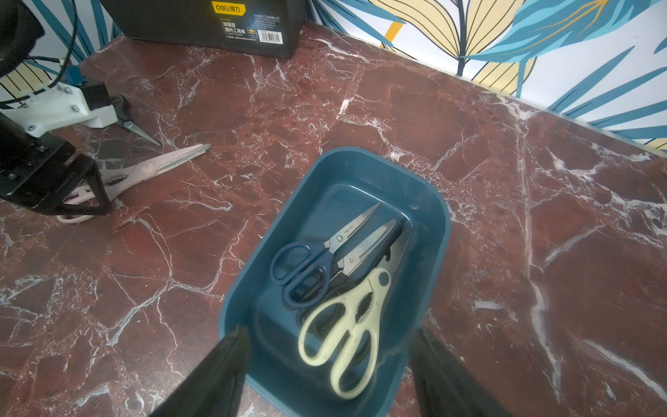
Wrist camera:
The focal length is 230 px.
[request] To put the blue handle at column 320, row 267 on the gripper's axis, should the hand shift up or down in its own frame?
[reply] down
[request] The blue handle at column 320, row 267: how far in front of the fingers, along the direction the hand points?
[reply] 14.5 cm
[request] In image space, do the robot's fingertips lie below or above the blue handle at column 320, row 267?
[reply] below
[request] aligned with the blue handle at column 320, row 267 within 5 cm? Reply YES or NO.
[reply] NO
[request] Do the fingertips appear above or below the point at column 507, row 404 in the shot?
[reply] above
